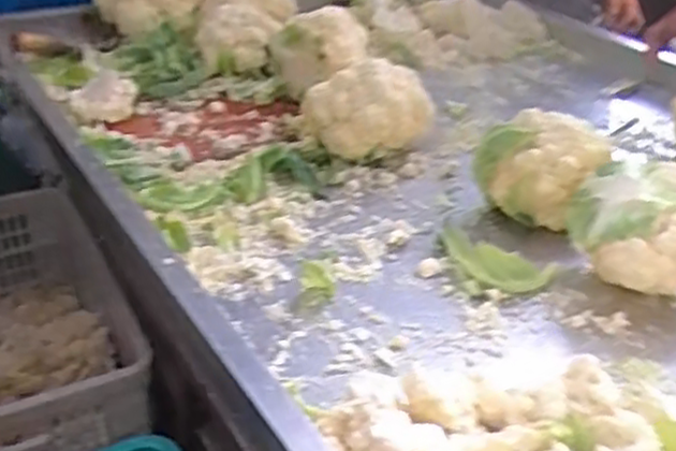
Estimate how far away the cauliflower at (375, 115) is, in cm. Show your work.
Edge pixels: (304, 130), (417, 74)
Physical size ≈ 18.6 cm
Size in the image = √((417 − 304)² + (130 − 74)²) = 126 px
Focal length ≈ 810 px
Depth = focal length × physical size ÷ size in the image = 810 × 18.6 ÷ 126 = 119.6 cm
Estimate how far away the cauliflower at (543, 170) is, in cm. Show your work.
Edge pixels: (569, 114), (504, 213)
Physical size ≈ 15.6 cm
Size in the image = √((569 − 504)² + (213 − 114)²) = 118 px
Depth = focal length × physical size ÷ size in the image = 810 × 15.6 ÷ 118 = 107.1 cm
